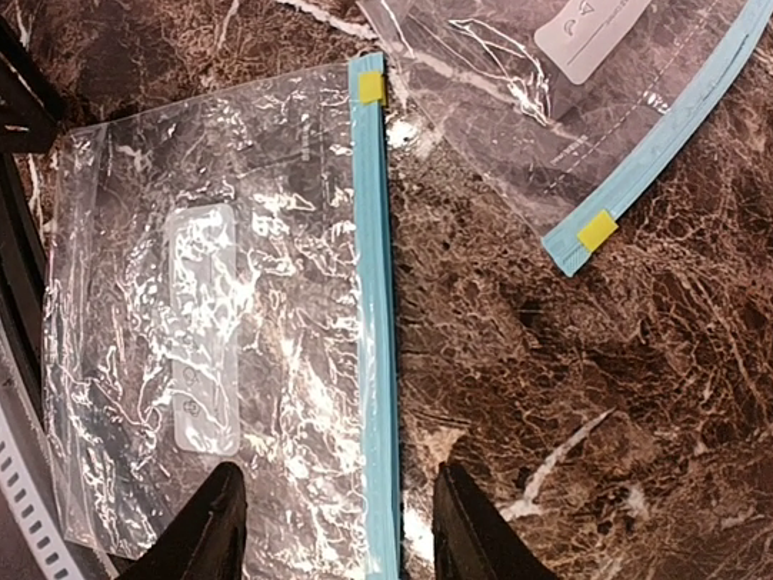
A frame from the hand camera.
[request] Estimate the sideways and vertical offset of the blue zipper strip at pixel (613, 197) from the gripper's line of sight. A rough figure will do. Tell me briefly.
[reply] 0.10m right and 0.03m up, roughly.
[request] I'd like the distance from the camera to the blue zipper strip at pixel (613, 197). A rough figure will do. Tell me briefly.
[reply] About 0.15m from the camera.
